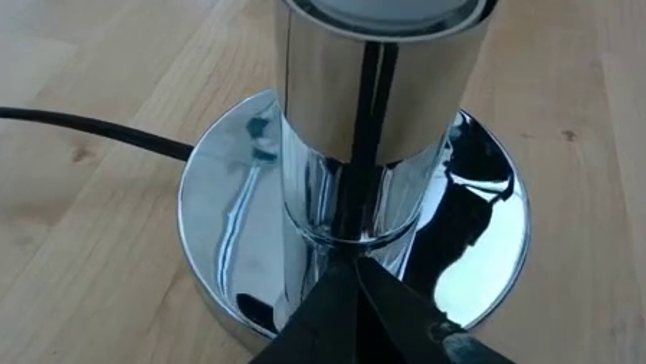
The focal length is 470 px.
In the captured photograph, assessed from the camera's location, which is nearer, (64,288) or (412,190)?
(412,190)

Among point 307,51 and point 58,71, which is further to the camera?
point 58,71

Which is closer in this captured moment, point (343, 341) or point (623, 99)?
point (343, 341)

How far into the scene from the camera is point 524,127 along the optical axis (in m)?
0.173

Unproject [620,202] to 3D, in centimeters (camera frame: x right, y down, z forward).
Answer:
(9.7, 0.7, 15.3)

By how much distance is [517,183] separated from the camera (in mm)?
143

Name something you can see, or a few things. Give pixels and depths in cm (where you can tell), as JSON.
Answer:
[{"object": "chrome socket", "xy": [369, 108], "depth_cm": 8.1}, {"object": "black cord", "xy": [64, 120]}]

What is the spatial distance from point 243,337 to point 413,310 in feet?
0.184

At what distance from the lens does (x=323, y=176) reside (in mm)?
97

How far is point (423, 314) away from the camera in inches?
2.99

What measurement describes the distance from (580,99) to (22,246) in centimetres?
20.3

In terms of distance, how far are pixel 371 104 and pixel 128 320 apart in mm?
91

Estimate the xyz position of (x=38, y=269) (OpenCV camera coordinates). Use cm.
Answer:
(-8.4, 2.6, 13.3)

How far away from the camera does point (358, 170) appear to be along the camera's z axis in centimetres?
9.3

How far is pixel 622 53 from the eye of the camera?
20.2cm

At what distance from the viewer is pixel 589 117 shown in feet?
0.582

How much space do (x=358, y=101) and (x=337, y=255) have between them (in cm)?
4.8

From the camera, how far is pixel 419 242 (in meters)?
0.127
